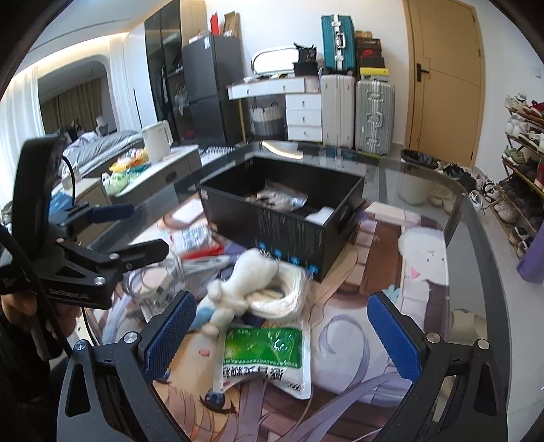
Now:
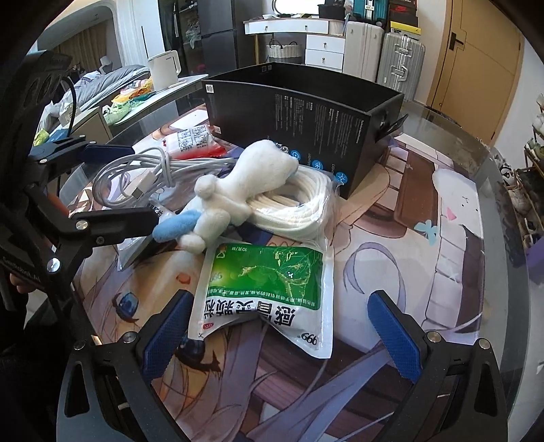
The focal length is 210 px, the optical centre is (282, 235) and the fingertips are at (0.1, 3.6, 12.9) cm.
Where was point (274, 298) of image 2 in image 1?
[269, 363]
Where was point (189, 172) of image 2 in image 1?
[197, 272]
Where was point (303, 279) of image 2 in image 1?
[288, 349]
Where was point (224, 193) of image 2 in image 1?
[228, 295]
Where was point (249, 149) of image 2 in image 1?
[241, 258]
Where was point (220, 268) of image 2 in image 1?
[230, 345]
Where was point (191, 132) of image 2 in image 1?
[193, 231]
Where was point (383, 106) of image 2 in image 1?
[343, 203]
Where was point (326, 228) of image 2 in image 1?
[303, 312]
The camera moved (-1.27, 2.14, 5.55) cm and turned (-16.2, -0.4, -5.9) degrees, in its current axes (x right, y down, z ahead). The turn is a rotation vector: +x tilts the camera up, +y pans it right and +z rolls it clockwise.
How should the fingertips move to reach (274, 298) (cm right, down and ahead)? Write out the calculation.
Same point in image 1: (269, 363)
Lens distortion: too large to triangulate
Estimated depth ≈ 10.0 cm
Right of the camera = (x - centre x) · depth / focal length = (274 - 282) · 10.0 / 210 = -0.4 cm
Down from the camera = (y - centre y) · depth / focal length = (298 - 235) · 10.0 / 210 = 3.0 cm
Offset = (right, down, depth) - fingertips = (-0.4, 3.0, 10.0) - (0.1, 3.6, 12.9) = (-0.5, -0.6, -2.9) cm
Is that point where the fingertips would close? maybe
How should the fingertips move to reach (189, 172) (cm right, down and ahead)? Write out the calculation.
Same point in image 1: (197, 272)
Lens distortion: too large to triangulate
Estimated depth ≈ 14.6 cm
Right of the camera ≈ -7.2 cm
Down from the camera ≈ -4.9 cm
Offset = (right, down, depth) - fingertips = (-7.2, -4.9, 14.6) - (0.1, 3.6, 12.9) = (-7.3, -8.5, 1.7) cm
Is that point where the fingertips would close? no
